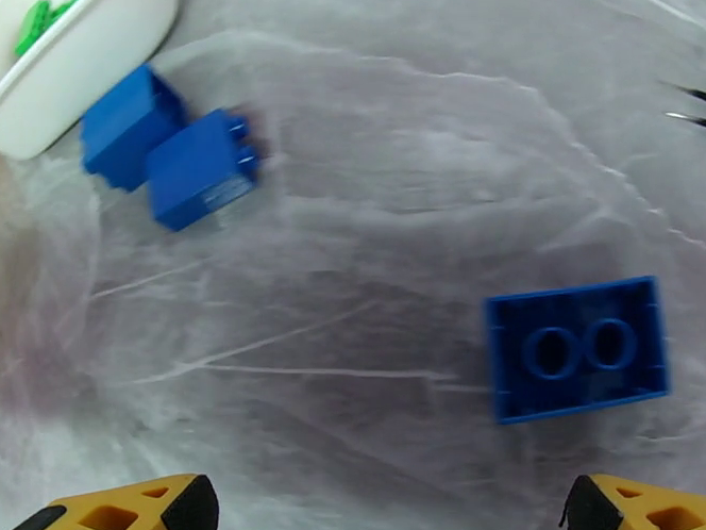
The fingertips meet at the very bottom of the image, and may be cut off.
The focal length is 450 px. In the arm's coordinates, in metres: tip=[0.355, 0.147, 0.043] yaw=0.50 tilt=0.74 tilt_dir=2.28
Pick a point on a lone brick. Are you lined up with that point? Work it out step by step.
Lone brick: pixel (577, 348)
Where the gripper would land if lowered vertically: (417, 475)
Offset right in the picture ≈ 0.044 m
Offset up in the picture ≈ 0.035 m
Picture right, in the arm's axes = (cos(yaw), sin(yaw)) = (cos(0.50), sin(0.50)) = (0.878, 0.479)
Picture up, in the arm's axes = (-sin(yaw), cos(yaw)) = (-0.479, 0.878)
Move = offset right · picture right + offset up · picture up = 0.044 · (0.878, 0.479) + 0.035 · (-0.479, 0.878) = (0.022, 0.052) m
New position = tip + move = (0.355, 0.147) + (0.022, 0.052) = (0.377, 0.199) m
Length of the move = √(0.022² + 0.052²) = 0.056 m
Lined up (within 0.02 m)? 0.056 ≥ 0.02, so no
